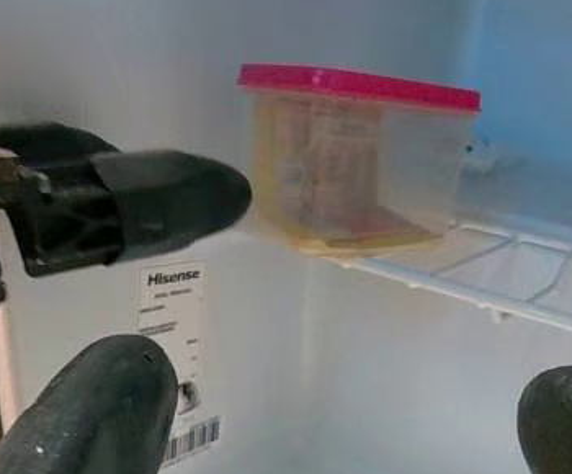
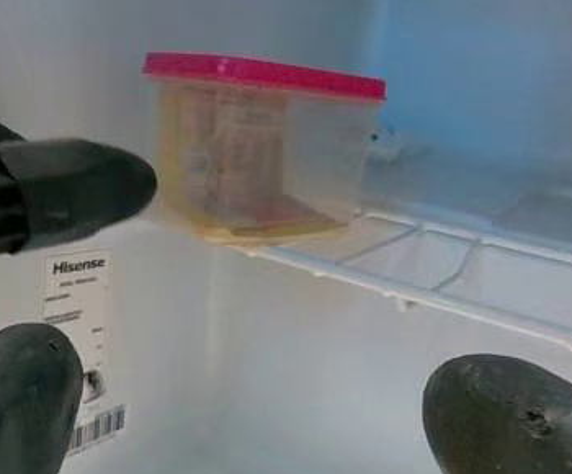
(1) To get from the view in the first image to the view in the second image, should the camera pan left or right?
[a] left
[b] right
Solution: [b] right
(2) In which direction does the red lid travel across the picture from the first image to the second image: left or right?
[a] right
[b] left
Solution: [b] left
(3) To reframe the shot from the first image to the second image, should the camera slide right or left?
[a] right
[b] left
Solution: [a] right
